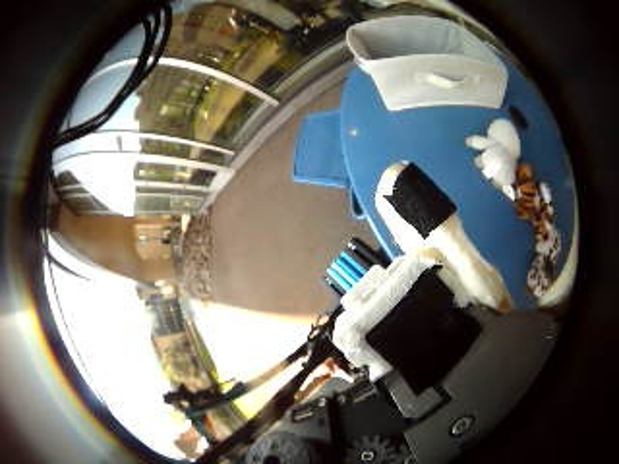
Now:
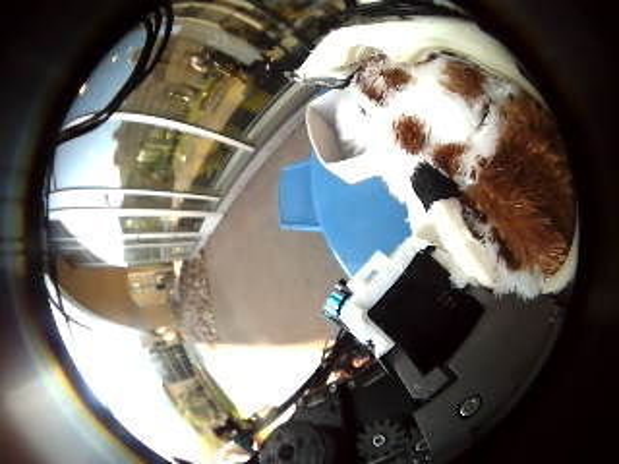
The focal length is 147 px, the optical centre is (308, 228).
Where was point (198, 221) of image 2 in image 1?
[211, 175]
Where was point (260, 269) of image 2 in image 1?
[264, 231]
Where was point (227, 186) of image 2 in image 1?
[245, 140]
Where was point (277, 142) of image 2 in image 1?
[303, 100]
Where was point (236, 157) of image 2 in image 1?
[260, 111]
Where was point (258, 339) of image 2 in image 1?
[250, 302]
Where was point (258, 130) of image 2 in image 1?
[285, 86]
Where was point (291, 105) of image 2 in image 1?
[323, 66]
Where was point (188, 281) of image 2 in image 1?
[192, 237]
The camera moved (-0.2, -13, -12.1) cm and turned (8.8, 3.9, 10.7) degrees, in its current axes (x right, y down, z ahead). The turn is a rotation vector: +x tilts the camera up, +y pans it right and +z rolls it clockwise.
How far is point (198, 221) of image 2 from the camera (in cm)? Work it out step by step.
Same point in image 1: (211, 175)
Lens distortion: too large to triangulate
Depth by eye ≈ 263.9 cm
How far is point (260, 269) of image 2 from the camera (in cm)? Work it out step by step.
Same point in image 1: (264, 231)
Lens distortion: small
Corrected for the turn = (264, 231) rotated by (-8.8, -3.9, -10.7) degrees = (255, 264)
Parallax in x = 255 - 260 = -5 px, too small to triangulate
Depth by eye ≈ 190.7 cm
